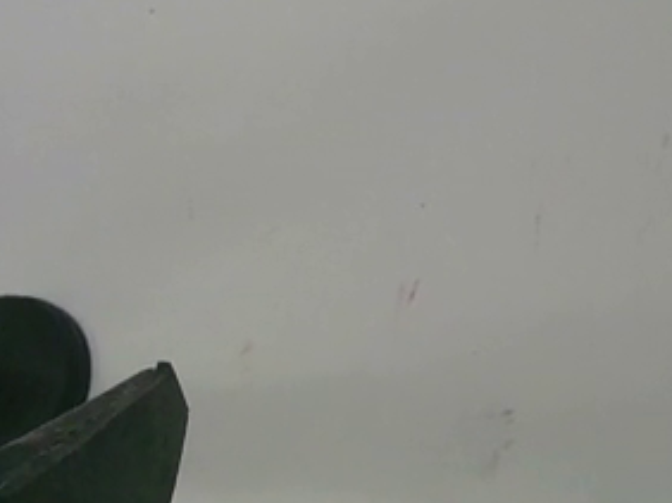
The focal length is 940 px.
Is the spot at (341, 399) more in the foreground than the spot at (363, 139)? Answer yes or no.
Yes
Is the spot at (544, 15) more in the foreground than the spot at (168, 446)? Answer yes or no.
No
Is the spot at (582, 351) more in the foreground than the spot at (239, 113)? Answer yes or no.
Yes
